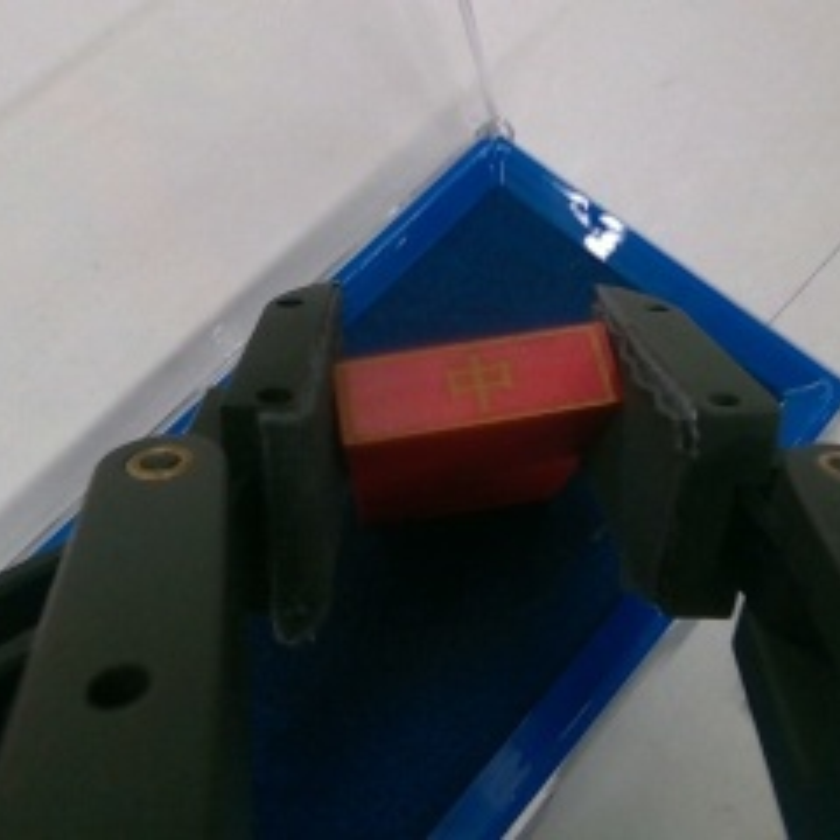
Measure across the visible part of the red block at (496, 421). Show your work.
Actual size: about 3.5 cm
Edges: (343, 445), (616, 404)
Size in pixels = sqrt((616 - 343)^2 + (445 - 404)^2) = 276 px
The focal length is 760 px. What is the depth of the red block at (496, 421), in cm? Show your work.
Distance from the camera = focal length * actual size / size in pixels = 760 * 3.5 / 276 = 9.6 cm
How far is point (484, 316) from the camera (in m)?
0.14
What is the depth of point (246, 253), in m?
0.16
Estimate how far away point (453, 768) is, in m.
0.11
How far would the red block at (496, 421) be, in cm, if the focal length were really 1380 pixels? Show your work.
Distance from the camera = focal length * actual size / size in pixels = 1380 * 3.5 / 276 = 17.5 cm
